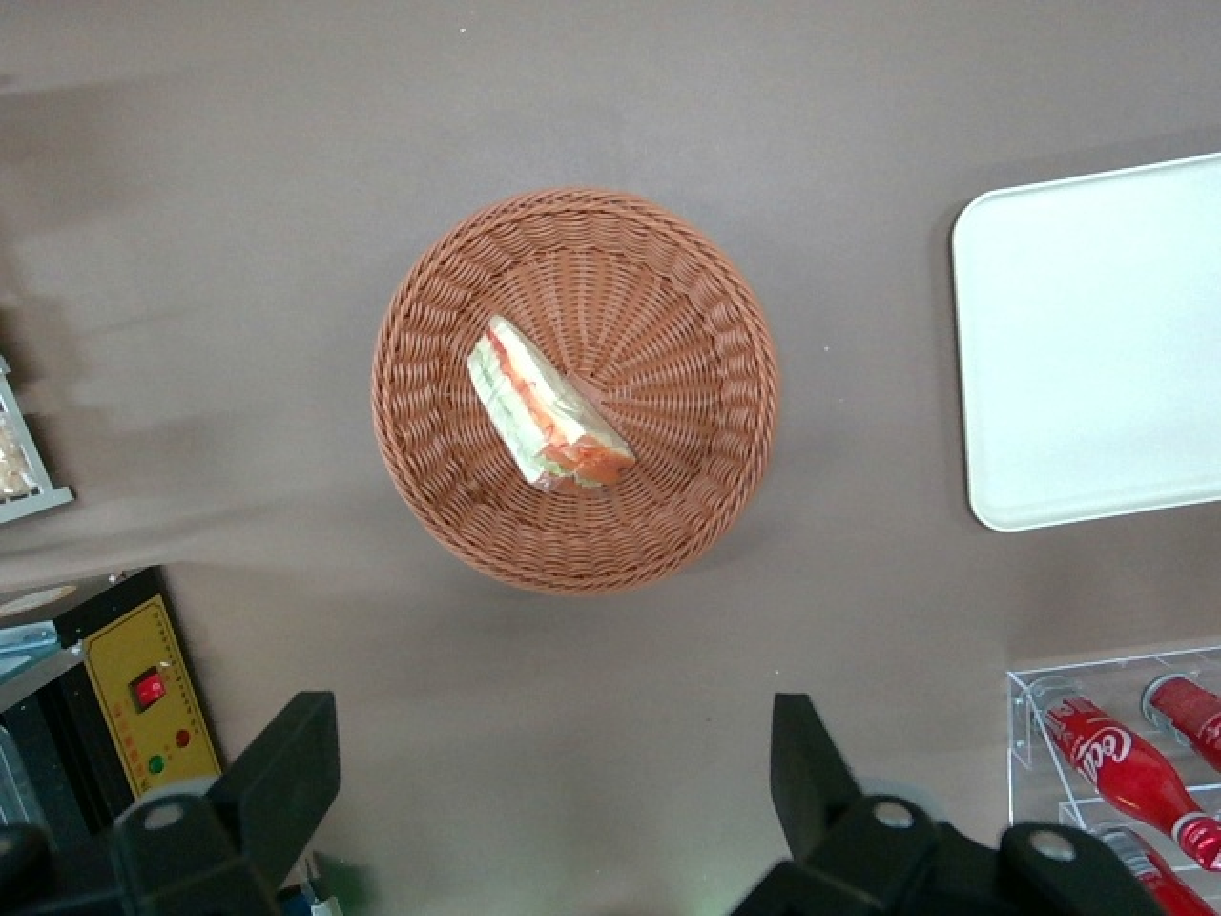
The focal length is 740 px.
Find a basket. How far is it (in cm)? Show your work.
Position in the image: (430, 382)
Edge pixels: (372, 391), (779, 391)
Apparent size = 779 − 372 = 407 px
Real size ≈ 29.2 cm
Depth = focal length × real size / apparent size = 740 × 29.2 / 407 = 53.1 cm
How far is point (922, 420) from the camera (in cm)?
58.5
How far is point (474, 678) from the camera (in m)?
0.636
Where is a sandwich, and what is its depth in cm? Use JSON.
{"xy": [546, 405], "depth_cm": 48.3}
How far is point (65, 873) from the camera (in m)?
0.100
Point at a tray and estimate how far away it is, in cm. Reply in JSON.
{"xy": [1099, 342], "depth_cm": 56.7}
